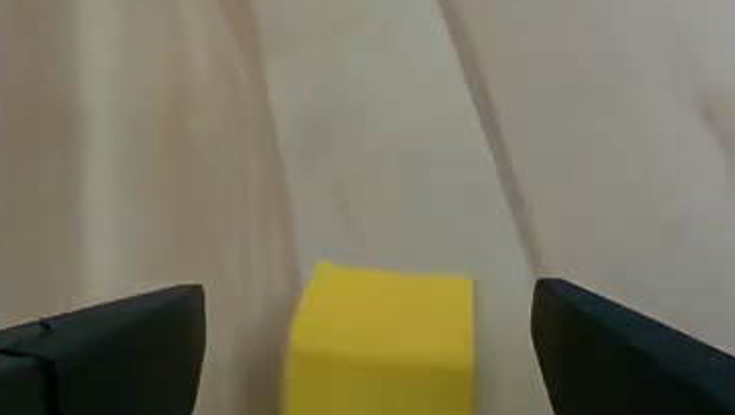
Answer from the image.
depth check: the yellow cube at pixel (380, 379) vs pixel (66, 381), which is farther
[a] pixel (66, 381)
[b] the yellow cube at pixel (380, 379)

b

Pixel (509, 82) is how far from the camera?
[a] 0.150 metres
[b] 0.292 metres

a

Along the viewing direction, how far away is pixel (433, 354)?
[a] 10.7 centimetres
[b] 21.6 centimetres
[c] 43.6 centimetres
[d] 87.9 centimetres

a

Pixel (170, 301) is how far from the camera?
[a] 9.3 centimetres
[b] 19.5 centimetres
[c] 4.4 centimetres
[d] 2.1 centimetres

a

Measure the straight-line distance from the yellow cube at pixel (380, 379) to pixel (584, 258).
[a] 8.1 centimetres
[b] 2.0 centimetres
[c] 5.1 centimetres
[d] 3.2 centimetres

c

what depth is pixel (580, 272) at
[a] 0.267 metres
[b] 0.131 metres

b

